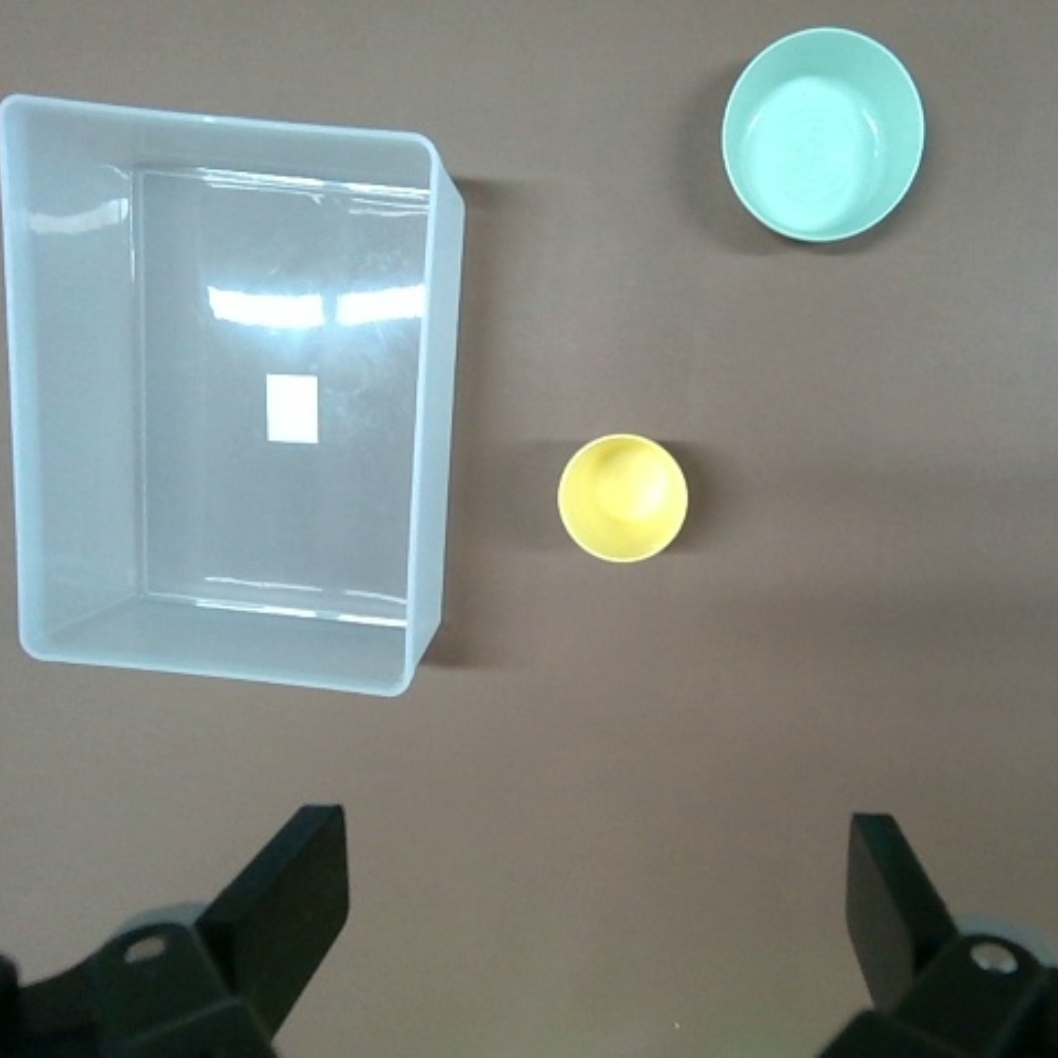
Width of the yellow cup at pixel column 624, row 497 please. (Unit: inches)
3.3 inches
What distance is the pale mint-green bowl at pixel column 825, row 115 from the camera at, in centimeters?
54.5 centimeters
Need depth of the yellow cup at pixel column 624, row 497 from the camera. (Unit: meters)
0.582 meters
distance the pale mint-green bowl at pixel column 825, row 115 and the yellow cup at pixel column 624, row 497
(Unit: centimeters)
27.8 centimeters
